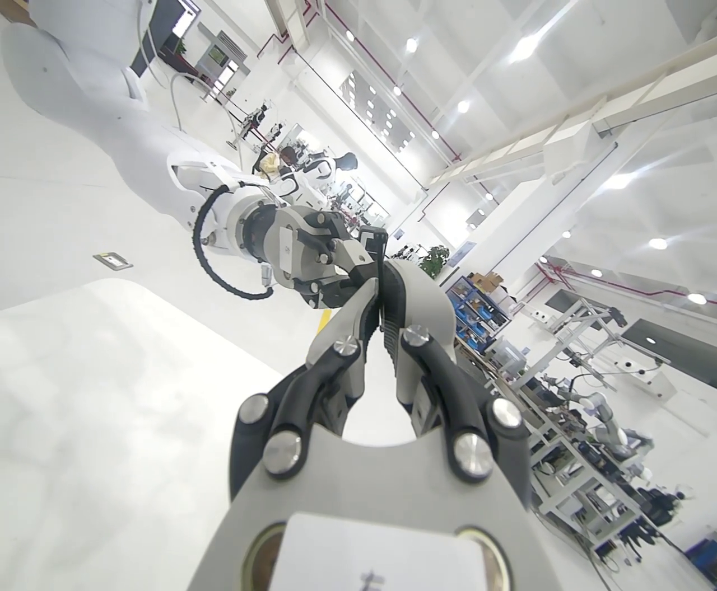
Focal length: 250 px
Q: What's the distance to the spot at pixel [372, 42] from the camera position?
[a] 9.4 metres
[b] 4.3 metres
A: a
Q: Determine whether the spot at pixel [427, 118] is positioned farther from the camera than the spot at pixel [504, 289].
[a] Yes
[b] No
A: a
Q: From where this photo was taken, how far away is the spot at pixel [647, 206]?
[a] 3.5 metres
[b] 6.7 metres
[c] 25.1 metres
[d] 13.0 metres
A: b
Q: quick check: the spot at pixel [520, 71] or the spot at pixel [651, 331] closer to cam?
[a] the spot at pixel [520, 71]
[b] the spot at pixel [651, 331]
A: a
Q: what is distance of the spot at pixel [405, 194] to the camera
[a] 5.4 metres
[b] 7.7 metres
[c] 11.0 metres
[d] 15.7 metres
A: c
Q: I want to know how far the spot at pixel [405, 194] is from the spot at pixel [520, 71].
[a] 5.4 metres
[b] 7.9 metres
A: a
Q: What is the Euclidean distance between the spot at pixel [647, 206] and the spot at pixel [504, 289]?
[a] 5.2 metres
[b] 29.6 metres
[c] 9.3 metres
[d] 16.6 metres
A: a
